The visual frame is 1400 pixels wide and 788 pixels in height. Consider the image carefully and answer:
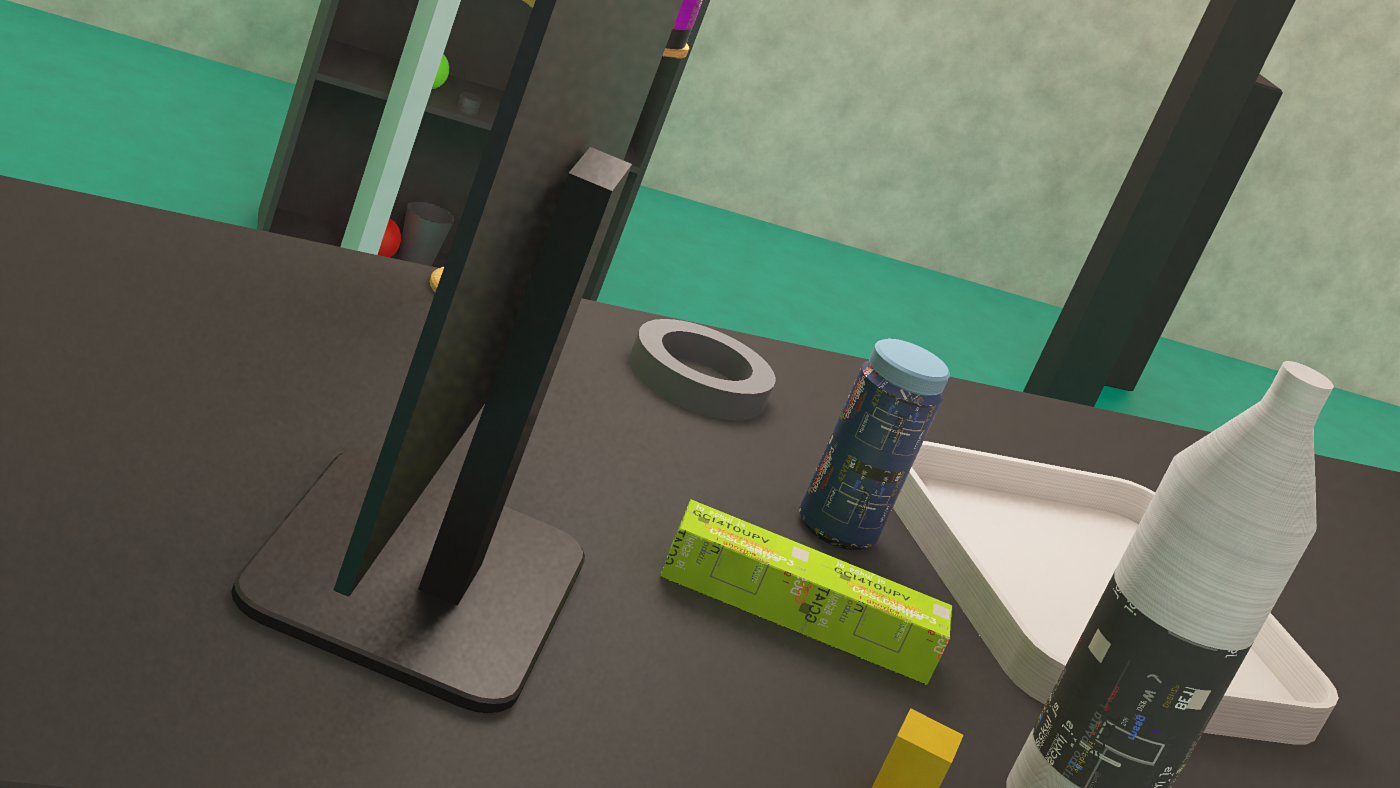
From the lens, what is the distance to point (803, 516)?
1489mm

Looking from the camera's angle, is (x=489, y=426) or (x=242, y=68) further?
(x=242, y=68)

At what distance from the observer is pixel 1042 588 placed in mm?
1538

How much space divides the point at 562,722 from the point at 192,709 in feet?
0.692

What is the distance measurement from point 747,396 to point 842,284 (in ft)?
7.995

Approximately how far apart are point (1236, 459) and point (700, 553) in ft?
1.162

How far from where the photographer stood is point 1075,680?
1.229m

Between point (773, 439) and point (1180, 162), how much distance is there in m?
1.736

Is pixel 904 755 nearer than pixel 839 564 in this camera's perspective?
Yes

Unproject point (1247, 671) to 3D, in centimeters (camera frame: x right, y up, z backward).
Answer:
(40.1, -20.3, -153.9)

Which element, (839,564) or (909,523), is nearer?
(839,564)

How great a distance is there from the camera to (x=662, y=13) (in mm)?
1265

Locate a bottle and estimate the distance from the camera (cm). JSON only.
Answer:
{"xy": [1185, 600], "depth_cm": 117.4}

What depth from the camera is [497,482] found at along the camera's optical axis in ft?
3.881

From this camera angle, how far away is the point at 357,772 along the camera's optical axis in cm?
106.2

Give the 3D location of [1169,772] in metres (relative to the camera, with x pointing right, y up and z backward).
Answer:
(0.274, -0.221, -1.226)

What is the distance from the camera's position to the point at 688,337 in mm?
1674

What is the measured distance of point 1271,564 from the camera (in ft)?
3.815
